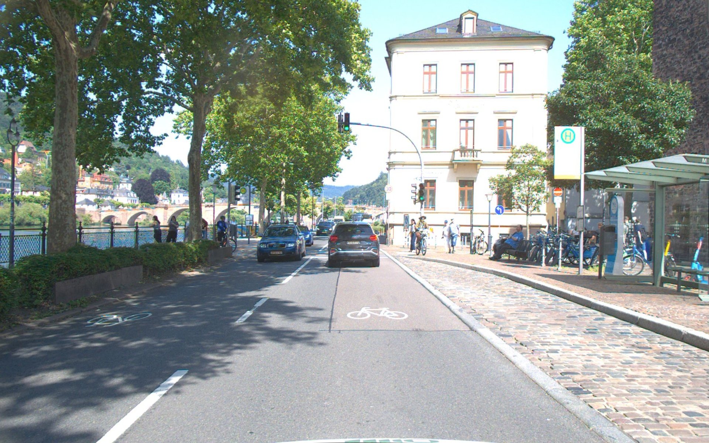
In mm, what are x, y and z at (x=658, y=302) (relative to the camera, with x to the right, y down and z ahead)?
(4910, 1335, 9827)

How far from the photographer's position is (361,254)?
19.6 m

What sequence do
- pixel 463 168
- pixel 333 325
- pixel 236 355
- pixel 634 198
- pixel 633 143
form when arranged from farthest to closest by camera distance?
1. pixel 634 198
2. pixel 463 168
3. pixel 633 143
4. pixel 333 325
5. pixel 236 355

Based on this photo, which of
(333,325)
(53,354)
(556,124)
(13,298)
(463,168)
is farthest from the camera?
(463,168)

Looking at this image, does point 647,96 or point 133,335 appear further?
point 647,96

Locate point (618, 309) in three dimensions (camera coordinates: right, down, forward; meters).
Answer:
(4.12, 1.40, 9.53)

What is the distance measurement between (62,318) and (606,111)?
578 inches

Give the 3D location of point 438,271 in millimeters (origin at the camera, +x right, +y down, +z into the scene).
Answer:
(2350, 1523, 17807)

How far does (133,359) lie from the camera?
6844mm

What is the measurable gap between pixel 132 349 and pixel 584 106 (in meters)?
14.6

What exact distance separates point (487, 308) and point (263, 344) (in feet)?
14.6

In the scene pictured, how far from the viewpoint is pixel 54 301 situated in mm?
11166

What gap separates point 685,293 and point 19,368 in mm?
11216

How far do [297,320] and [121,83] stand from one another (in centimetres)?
1644

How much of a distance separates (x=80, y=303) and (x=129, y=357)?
17.2ft

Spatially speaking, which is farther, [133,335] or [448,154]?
[448,154]

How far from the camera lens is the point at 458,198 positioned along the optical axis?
4267cm

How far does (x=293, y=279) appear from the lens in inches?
619

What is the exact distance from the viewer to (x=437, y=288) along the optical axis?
13.1m

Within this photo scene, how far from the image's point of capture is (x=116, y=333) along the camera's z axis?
8533mm

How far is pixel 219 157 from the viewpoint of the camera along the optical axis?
48.0m

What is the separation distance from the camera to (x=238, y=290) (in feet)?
45.2

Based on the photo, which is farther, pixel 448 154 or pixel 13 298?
pixel 448 154
